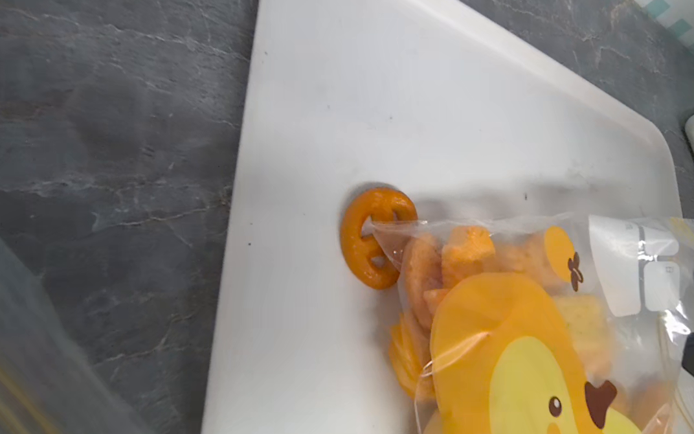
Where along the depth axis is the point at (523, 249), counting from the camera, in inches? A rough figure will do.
8 in
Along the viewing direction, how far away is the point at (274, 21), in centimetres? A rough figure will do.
21 cm
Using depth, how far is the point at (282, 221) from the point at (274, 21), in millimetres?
89 mm
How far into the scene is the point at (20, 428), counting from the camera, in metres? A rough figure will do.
0.14 m
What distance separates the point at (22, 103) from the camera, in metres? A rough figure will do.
0.16 m
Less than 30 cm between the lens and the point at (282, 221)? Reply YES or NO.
YES
